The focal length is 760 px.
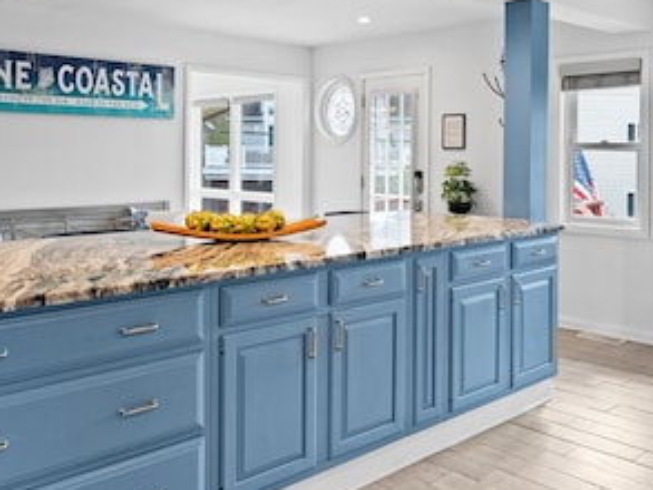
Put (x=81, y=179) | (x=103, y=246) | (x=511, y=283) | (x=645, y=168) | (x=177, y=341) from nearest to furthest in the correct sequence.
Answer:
(x=177, y=341) < (x=103, y=246) < (x=511, y=283) < (x=645, y=168) < (x=81, y=179)

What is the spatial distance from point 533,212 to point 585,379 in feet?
3.42

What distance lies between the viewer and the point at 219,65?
679cm

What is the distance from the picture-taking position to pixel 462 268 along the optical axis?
341cm

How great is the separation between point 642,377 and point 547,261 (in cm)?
111

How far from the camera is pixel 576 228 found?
18.0ft

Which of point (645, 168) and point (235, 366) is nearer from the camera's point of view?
point (235, 366)

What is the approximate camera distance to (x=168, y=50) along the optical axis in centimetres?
647

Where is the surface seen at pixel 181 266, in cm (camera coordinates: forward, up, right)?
(256, -6, -47)

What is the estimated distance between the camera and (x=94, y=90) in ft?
20.1

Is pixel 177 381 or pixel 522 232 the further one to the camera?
pixel 522 232

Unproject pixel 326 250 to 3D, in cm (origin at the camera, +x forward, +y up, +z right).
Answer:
(294, -1, 1)

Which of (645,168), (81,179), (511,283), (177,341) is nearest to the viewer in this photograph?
(177,341)

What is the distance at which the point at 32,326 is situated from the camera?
2.17 metres

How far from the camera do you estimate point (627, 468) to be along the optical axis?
10.6 feet

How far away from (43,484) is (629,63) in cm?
441

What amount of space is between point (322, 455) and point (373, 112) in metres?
4.54

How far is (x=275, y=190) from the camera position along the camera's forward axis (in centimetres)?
789

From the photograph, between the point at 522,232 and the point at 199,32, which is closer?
the point at 522,232

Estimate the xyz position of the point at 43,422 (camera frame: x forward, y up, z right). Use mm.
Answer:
(2223, -468, -763)

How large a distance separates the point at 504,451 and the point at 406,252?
104 cm

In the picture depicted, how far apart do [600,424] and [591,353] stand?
50.9 inches

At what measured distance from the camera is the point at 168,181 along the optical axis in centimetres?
668
